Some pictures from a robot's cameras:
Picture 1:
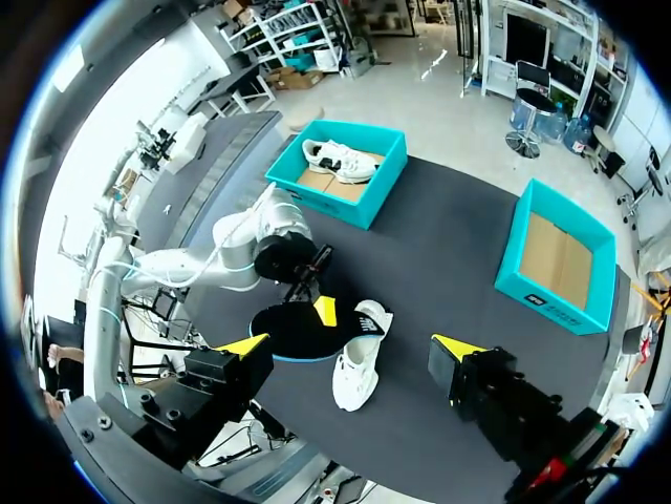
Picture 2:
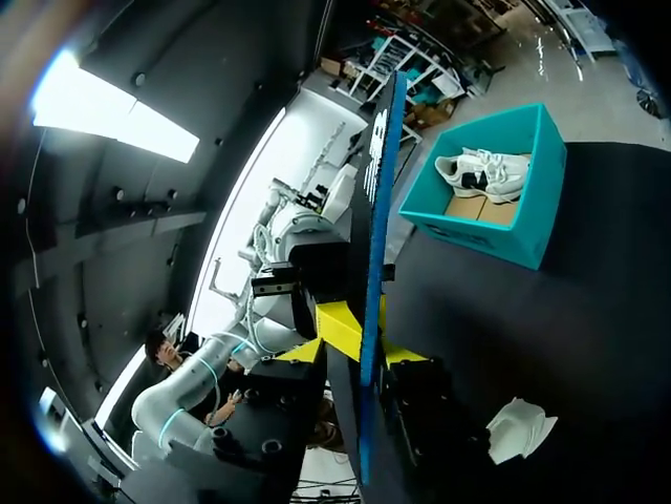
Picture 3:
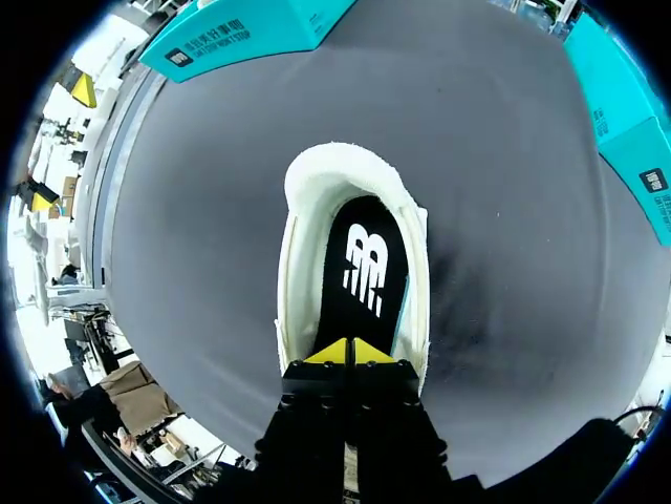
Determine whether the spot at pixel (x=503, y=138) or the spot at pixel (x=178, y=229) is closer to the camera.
The spot at pixel (x=503, y=138) sits closer.
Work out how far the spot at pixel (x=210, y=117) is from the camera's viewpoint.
21.9cm, roughly.
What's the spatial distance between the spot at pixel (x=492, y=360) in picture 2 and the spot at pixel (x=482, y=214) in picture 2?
Straight line: 34.3cm.
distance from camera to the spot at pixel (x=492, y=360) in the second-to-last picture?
Around 30.1cm.
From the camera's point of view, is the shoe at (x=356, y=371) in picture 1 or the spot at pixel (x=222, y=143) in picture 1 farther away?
Probably the spot at pixel (x=222, y=143) in picture 1.
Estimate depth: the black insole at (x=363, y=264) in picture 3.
13.2cm from the camera.
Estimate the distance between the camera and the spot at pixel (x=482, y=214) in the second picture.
The depth is 47.0cm.
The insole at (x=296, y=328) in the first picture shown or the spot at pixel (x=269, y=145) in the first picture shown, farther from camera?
The spot at pixel (x=269, y=145) in the first picture shown sits farther back.
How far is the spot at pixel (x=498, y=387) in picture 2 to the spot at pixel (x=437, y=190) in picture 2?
53.1cm or so.
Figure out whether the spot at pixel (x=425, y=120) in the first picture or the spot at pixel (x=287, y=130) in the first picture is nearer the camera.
the spot at pixel (x=287, y=130) in the first picture
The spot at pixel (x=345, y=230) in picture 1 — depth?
About 67.0cm from the camera.
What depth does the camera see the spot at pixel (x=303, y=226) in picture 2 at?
Depth: 27.4cm.
